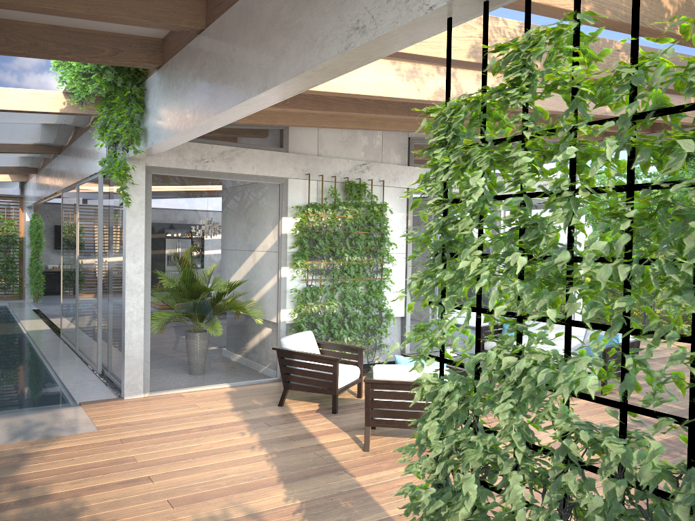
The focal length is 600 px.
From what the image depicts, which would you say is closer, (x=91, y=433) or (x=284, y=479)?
(x=284, y=479)

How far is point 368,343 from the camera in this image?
8531mm

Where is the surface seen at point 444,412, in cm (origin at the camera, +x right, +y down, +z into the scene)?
(38, 60, 237)

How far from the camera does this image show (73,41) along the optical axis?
5.18 metres

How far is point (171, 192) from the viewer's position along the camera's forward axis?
23.2 ft

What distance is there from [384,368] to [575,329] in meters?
4.34

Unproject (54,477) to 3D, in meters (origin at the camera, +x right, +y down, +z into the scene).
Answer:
(-2.20, 1.63, 4.52)

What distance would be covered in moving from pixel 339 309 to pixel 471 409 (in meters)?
6.12

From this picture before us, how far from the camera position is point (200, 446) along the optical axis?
529cm

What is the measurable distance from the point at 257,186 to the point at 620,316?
6.30 metres

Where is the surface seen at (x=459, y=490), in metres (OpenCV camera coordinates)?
(0.44, 0.91, 2.38)

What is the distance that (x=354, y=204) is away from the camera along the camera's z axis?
26.9 ft

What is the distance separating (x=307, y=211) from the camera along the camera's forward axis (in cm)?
791

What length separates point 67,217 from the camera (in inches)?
416

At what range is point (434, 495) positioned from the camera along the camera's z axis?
7.89ft

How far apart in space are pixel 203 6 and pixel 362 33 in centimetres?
235

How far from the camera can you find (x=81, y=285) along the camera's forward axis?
30.5ft

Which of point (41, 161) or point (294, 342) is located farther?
point (41, 161)

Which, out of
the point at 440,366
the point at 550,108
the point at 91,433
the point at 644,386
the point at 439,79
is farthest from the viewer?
the point at 644,386

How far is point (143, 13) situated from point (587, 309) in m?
3.86

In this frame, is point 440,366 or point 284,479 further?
point 284,479

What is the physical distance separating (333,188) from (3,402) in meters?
4.68

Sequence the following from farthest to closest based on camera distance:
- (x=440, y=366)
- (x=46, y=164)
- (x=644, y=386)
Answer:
(x=46, y=164), (x=644, y=386), (x=440, y=366)
